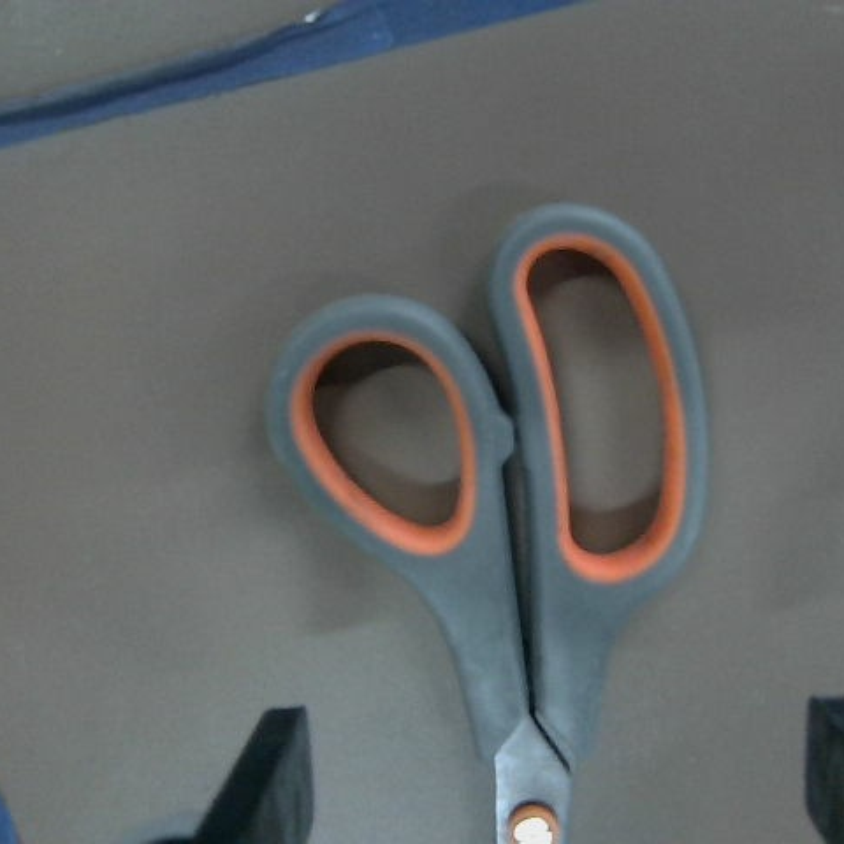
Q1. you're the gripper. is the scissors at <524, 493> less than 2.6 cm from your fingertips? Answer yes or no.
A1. no

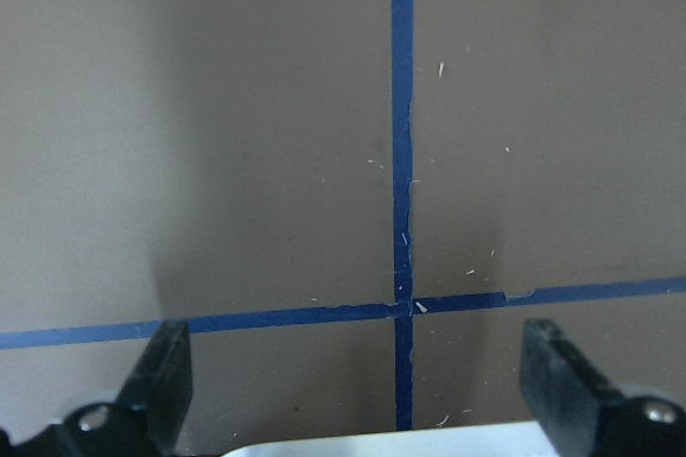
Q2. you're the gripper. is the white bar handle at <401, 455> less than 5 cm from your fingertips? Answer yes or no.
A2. yes

